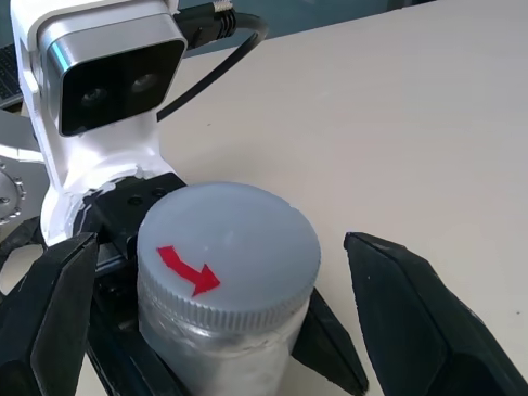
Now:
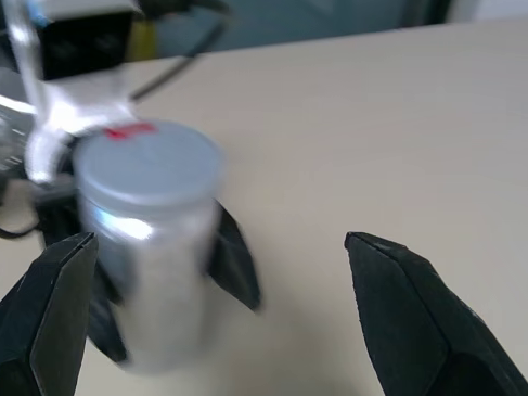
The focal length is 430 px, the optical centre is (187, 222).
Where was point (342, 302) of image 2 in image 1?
hidden
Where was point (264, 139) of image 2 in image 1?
[280, 146]
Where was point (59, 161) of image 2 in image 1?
[79, 218]
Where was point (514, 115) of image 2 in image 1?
out of view
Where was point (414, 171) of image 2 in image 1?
[453, 169]
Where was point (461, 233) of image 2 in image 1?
[522, 237]
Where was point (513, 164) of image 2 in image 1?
out of view
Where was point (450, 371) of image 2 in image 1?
on the gripper
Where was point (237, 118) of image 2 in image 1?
[248, 126]
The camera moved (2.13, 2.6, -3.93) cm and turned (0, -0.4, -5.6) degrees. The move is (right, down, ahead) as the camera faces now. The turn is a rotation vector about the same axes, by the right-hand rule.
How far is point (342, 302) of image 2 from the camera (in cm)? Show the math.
Match in image 1: hidden, so can't triangulate
Depth ≈ 31.2 cm
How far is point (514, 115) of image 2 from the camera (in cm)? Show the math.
Match in image 1: out of view, so can't triangulate
Depth ≈ 48.7 cm
